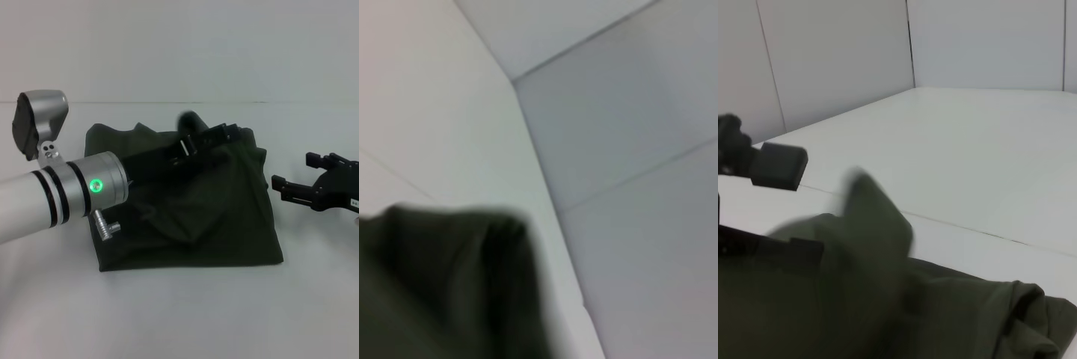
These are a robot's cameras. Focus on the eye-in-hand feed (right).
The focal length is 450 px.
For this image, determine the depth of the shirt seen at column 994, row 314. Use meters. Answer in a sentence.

The depth of the shirt seen at column 994, row 314 is 0.314 meters.

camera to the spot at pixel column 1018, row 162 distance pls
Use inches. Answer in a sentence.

Along the camera's viewing axis, the spot at pixel column 1018, row 162 is 24.4 inches out.

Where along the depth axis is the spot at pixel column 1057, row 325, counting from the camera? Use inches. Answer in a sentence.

From the viewpoint of this photo, the spot at pixel column 1057, row 325 is 12.5 inches away.

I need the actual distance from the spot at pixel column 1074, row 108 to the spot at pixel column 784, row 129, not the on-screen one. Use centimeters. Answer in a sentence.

Between the spot at pixel column 1074, row 108 and the spot at pixel column 784, row 129, the distance is 59.6 centimeters.

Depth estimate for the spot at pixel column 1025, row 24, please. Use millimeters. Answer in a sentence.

Relative to the camera, the spot at pixel column 1025, row 24 sits at a depth of 964 millimeters.

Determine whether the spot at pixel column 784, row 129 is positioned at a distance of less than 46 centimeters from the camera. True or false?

False

